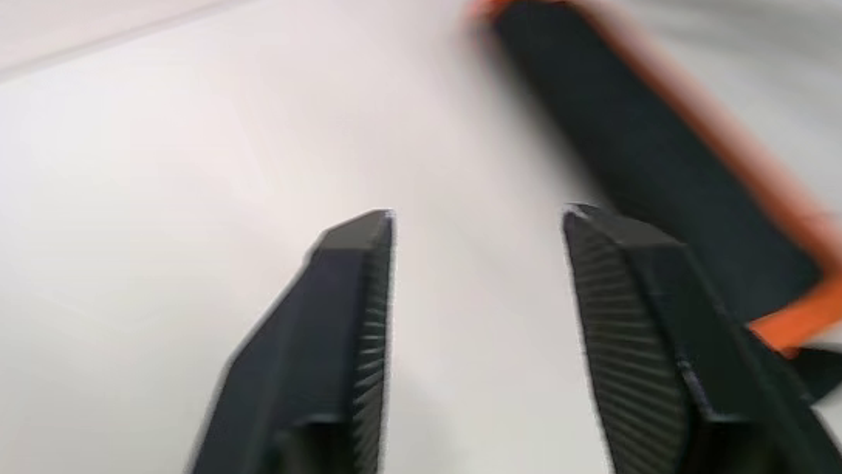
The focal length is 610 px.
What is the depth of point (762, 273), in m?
0.182
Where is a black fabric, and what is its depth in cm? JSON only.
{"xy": [660, 175], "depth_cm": 20.4}
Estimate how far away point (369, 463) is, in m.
0.064
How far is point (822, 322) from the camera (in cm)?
17.2
